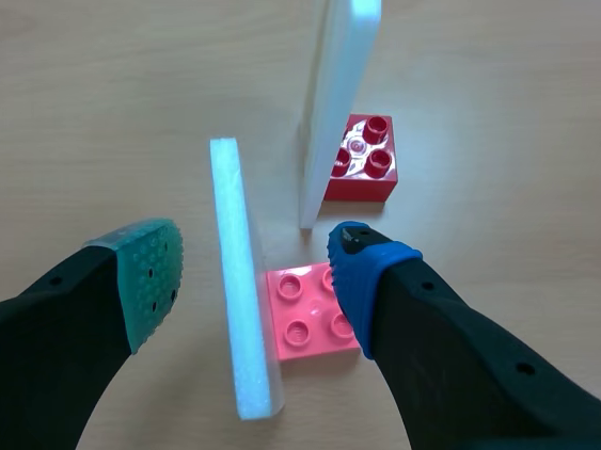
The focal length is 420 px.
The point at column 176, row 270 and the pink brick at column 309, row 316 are 0.064 meters apart.
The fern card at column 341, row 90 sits 0.092 meters from the camera.
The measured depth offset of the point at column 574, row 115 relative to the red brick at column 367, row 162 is 0.039 meters.
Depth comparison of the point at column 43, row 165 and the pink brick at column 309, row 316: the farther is the point at column 43, row 165.
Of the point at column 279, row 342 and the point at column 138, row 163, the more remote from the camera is the point at column 138, row 163.
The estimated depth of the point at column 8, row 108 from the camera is 0.200 meters.
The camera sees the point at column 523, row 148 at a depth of 0.198 meters.
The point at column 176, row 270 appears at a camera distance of 0.106 meters.
